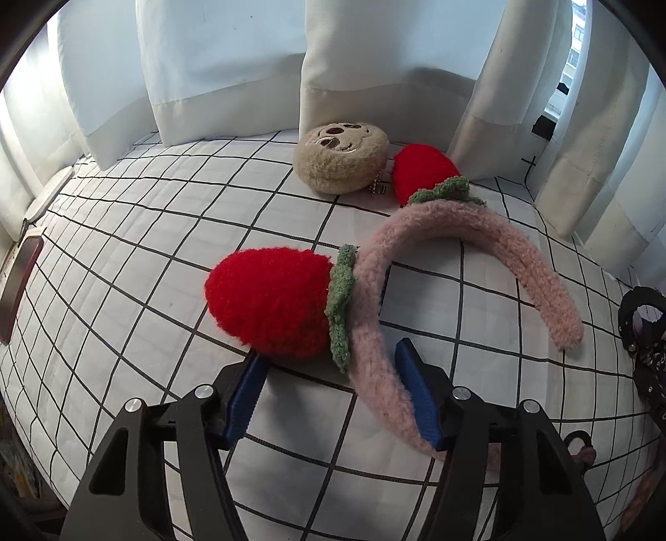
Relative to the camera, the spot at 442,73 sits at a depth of 162 mm.
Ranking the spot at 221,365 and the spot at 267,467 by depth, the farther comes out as the spot at 221,365.
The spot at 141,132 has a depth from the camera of 265 mm.
